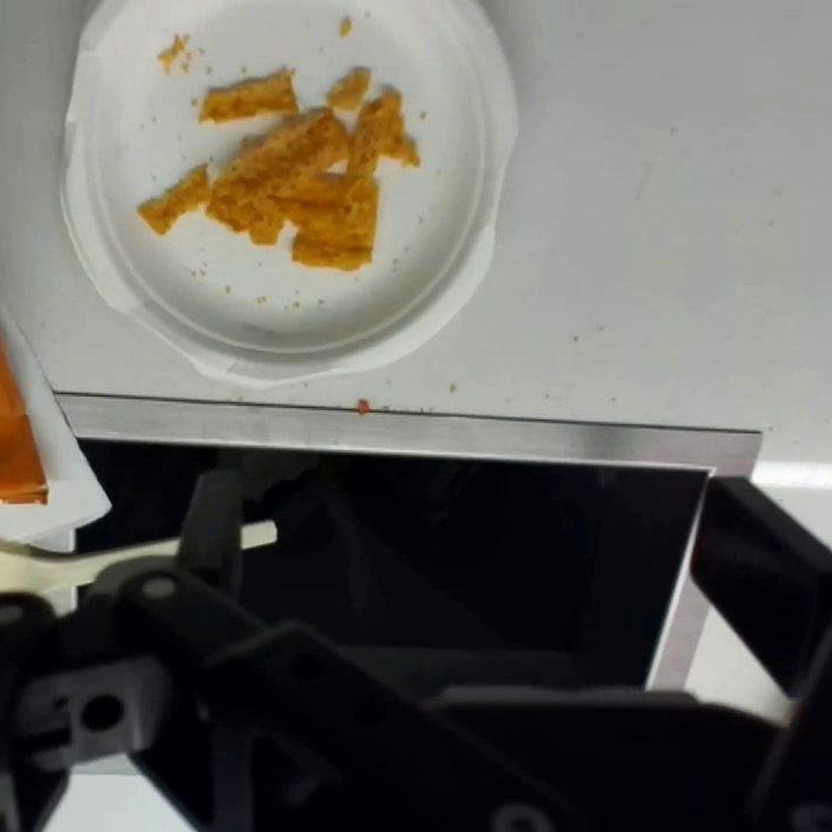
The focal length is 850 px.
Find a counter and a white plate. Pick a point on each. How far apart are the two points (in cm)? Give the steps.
Counter: pixel (717, 208), depth ≈ 30.1 cm
White plate: pixel (433, 238), depth ≈ 29.5 cm
Difference in the image plane ≈ 10.2 cm
Depth difference = 30.1 - 29.5 = 0.6 cm
Total distance = sqrt(difference in the image plane^2 + depth difference^2) = sqrt(10.2^2 + 0.6^2) = 10.2 cm
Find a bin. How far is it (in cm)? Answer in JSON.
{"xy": [416, 432], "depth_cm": 32.9}
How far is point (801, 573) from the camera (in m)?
0.126
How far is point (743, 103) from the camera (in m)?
0.287
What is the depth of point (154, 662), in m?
0.107
